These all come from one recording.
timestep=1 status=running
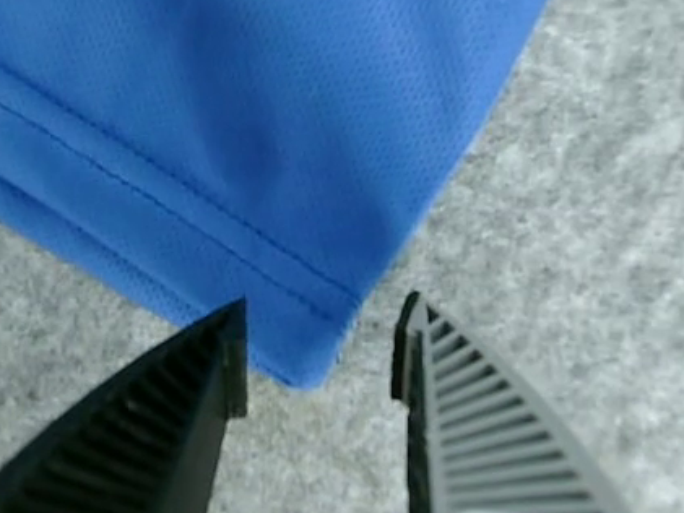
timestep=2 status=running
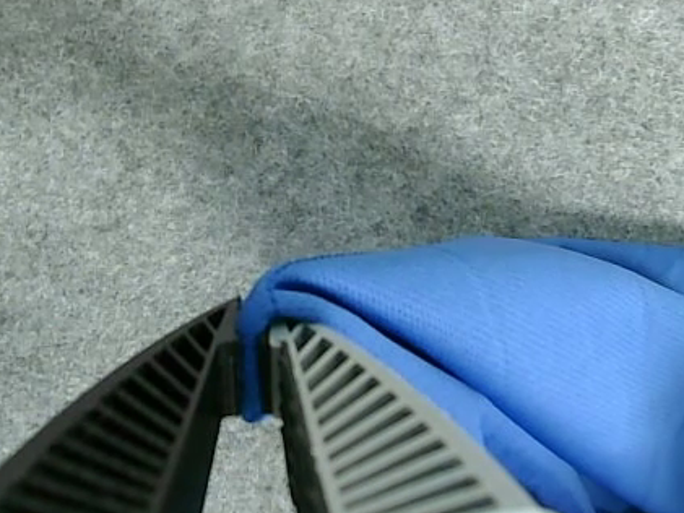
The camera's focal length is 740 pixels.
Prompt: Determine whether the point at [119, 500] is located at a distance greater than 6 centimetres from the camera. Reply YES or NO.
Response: YES

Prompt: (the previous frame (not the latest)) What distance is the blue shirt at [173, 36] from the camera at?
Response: 12.8 centimetres

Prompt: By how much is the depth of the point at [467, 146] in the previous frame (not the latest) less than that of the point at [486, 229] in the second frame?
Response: 13.4 centimetres

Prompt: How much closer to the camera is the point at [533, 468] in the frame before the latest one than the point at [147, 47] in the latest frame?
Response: 15.5 centimetres

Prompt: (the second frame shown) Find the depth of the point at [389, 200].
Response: 26.1 centimetres

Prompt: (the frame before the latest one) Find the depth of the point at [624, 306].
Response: 14.2 centimetres

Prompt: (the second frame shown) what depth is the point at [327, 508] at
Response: 8.7 centimetres

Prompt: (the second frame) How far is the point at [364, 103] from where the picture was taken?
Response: 25.8 centimetres

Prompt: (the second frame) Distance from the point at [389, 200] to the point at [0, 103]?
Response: 13.8 centimetres

